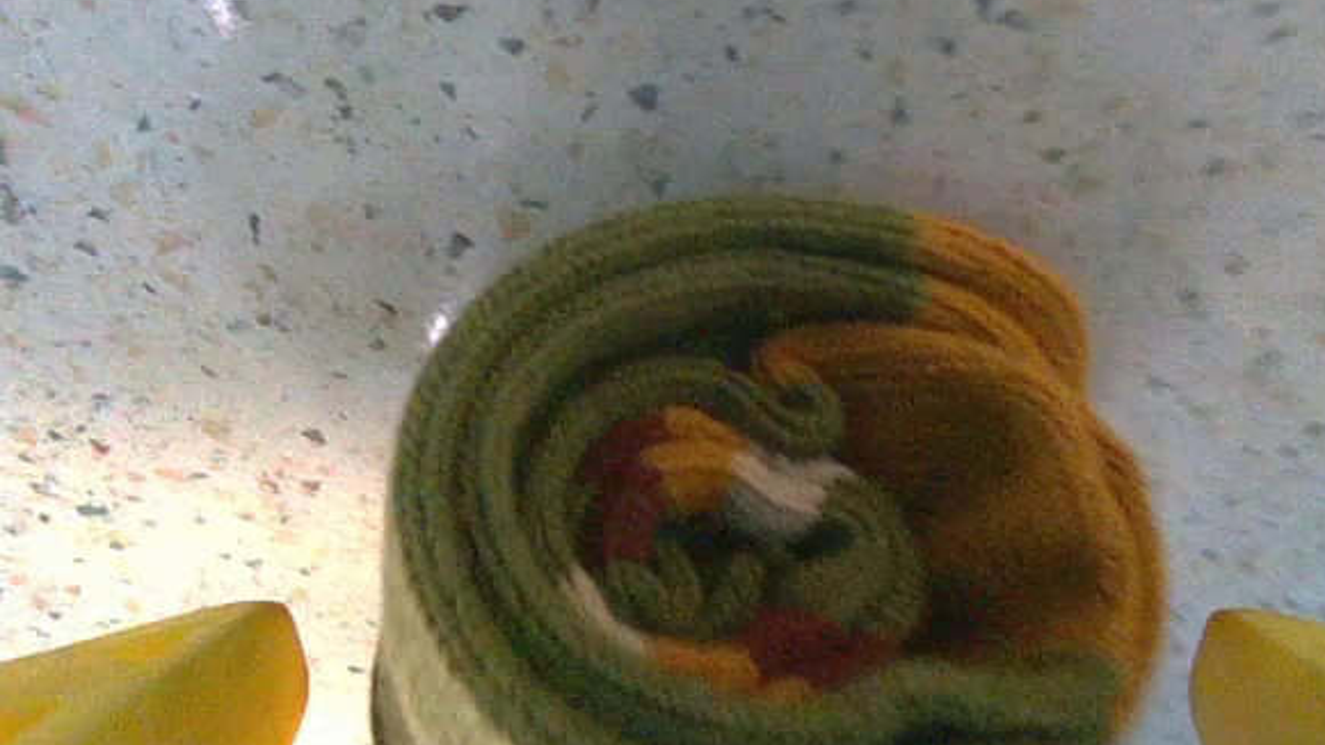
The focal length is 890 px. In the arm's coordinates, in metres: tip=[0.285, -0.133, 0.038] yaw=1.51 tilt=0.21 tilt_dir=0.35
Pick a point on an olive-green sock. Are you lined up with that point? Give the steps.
Olive-green sock: at (755, 513)
Where the gripper would land: (725, 453)
Offset right in the image ≈ 0.001 m
Offset up in the image ≈ 0.020 m (as if seen from straight overhead; perspective puts the point's pixel below the landing spot)
Image right, in the arm's axes = (cos(yaw), sin(yaw)) = (cos(1.51), sin(1.51)) = (0.061, 0.998)
Image up, in the arm's axes = (-sin(yaw), cos(yaw)) = (-0.998, 0.061)
Move = offset right × image right + offset up × image up = 0.001 × (0.061, 0.998) + 0.020 × (-0.998, 0.061) = (-0.020, 0.002) m
New position = tip + move = (0.285, -0.133) + (-0.020, 0.002) = (0.265, -0.131) m
Distance to move = √((-0.020)² + 0.002²) = 0.02010 m
Lined up (within 0.02 m)? 0.02010 ≥ 0.02, so no
